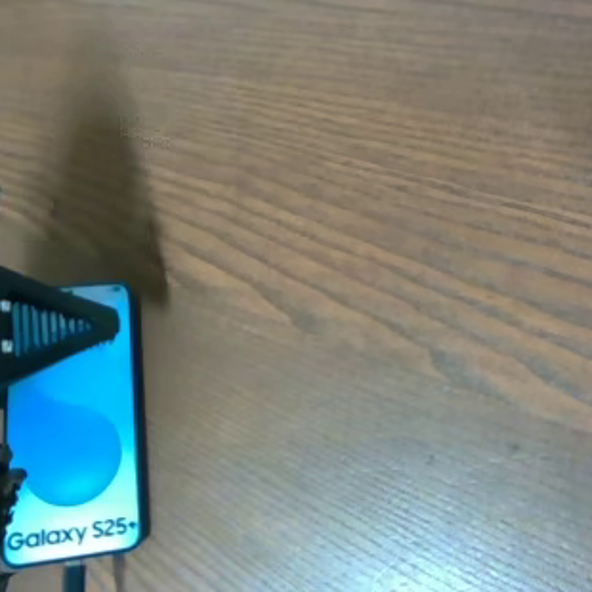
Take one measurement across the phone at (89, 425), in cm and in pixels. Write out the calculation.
True size ≈ 7.6 cm
Endpoints: (6, 425), (144, 425)
Size in pixels = 144 - 6 = 138 px
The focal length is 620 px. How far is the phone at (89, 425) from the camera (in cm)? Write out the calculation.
Distance = focal length * true size / size in pixels = 620 * 7.6 / 138 = 34.1 cm
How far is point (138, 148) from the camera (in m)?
0.44
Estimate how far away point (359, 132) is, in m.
0.35
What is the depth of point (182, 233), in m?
0.40
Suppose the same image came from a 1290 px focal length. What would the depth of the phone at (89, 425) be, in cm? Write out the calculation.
Distance = focal length * true size / size in pixels = 1290 * 7.6 / 138 = 71.0 cm
